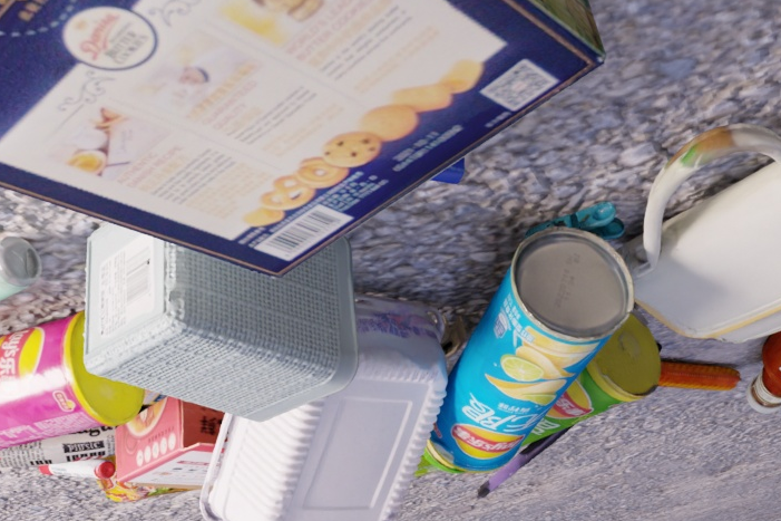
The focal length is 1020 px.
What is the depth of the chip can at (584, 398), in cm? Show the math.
Edge pixels: (421, 475), (652, 336)
Physical span parallel to the image plane ≈ 20.5 cm
Span in the image = √((652 - 421)² + (475 - 336)²) = 270 px
Depth = focal length · physical span / span in the image = 1020 · 20.5 / 270 = 77.4 cm
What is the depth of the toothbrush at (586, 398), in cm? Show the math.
Edge pixels: (638, 321), (481, 498)
Physical span parallel to the image plane ≈ 18.7 cm
Span in the image = √((638 - 481)² + (498 - 321)²) = 237 px
Depth = focal length · physical span / span in the image = 1020 · 18.7 / 237 = 80.5 cm
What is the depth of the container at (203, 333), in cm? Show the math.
Edge pixels: (85, 321), (354, 321)
Physical span parallel to the image plane ≈ 13.7 cm
Span in the image = 354 - 85 = 269 px
Depth = focal length · physical span / span in the image = 1020 · 13.7 / 269 = 51.9 cm
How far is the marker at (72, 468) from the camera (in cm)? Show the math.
Edge pixels: (38, 468), (115, 468)
Physical span parallel to the image plane ≈ 6.3 cm
Span in the image = 115 - 38 = 77 px
Depth = focal length · physical span / span in the image = 1020 · 6.3 / 77 = 83.5 cm
